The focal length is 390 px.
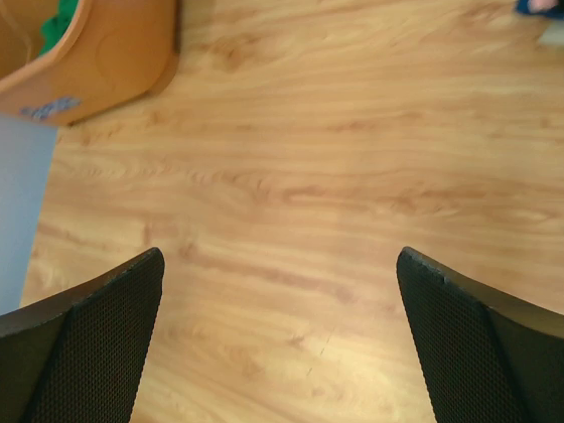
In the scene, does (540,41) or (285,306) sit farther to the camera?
(285,306)

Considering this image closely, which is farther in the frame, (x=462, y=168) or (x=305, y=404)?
(x=305, y=404)

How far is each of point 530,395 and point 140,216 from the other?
1.892 ft

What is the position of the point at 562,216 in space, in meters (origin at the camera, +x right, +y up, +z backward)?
(0.226, -0.004, -0.309)

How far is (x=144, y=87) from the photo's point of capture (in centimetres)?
58.4

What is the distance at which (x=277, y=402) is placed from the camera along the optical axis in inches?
16.52

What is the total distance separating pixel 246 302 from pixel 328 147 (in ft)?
0.666

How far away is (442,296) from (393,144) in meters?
0.307

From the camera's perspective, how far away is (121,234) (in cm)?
60.3

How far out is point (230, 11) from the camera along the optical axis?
552 millimetres

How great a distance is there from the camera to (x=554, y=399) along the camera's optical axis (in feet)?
0.213

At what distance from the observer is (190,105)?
0.565 m

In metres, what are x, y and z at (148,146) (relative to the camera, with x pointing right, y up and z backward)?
(-0.206, 0.101, -0.602)

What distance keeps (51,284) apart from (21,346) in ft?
2.369

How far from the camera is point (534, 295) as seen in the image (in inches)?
12.29

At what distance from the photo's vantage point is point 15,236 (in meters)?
0.757

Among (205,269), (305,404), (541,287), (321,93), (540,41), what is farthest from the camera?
(205,269)

